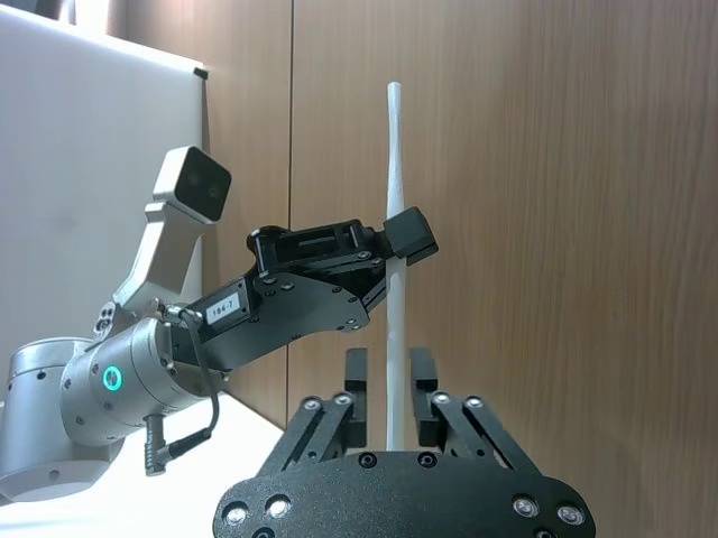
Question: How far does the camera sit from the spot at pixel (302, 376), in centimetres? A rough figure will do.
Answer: 68 cm

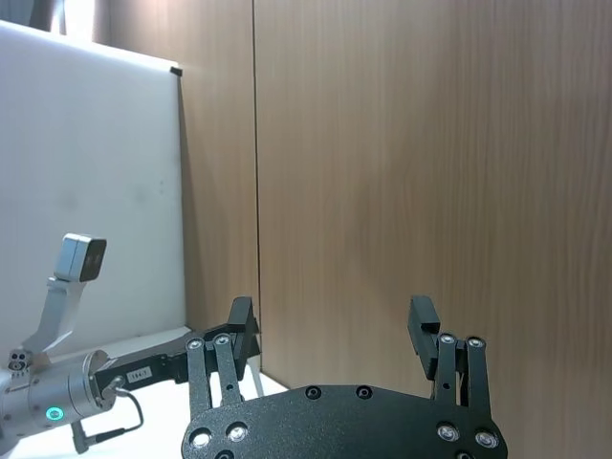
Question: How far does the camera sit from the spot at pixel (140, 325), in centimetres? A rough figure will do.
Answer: 90 cm

